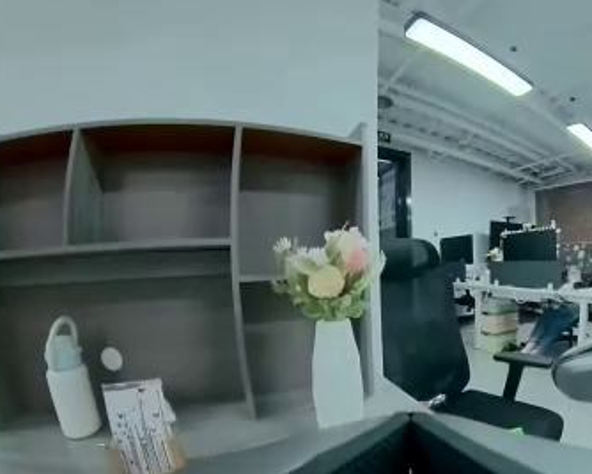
Need to know how much deeper the spot at pixel (552, 173) is than the spot at pixel (456, 73).
approx. 41.9 inches
So how far away from us is the spot at pixel (366, 39) in this picture?
approx. 28.7 inches
How far into the scene is the spot at pixel (444, 403), counting from the camera?
approx. 30.9 inches
Is the spot at pixel (433, 254) or the spot at pixel (264, 238) the nearer one?
the spot at pixel (264, 238)
Find the depth of the spot at pixel (436, 144).
approx. 128.6 inches
